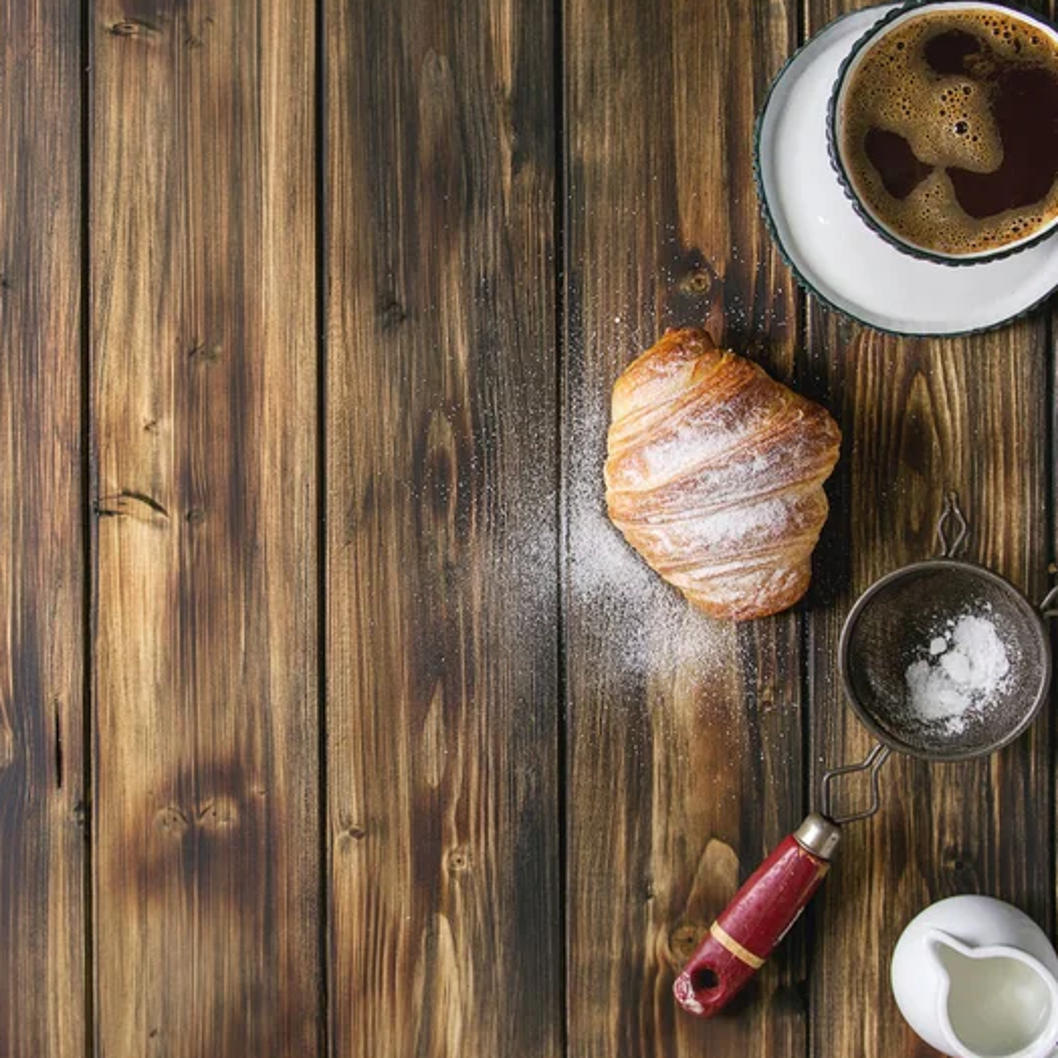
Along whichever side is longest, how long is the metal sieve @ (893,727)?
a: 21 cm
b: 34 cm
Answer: a: 21 cm
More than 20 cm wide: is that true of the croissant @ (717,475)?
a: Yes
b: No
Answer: b: No
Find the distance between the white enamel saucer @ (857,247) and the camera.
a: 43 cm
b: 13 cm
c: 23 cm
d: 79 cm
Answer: d: 79 cm
